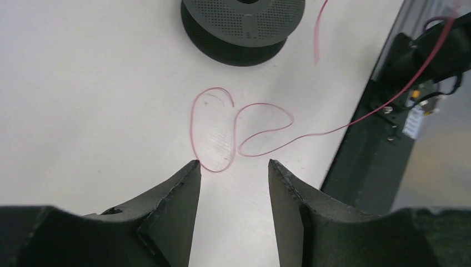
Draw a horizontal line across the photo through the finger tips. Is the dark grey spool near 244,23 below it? no
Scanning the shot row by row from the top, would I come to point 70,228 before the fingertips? no
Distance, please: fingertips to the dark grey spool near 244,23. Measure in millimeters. approx. 274 millimetres
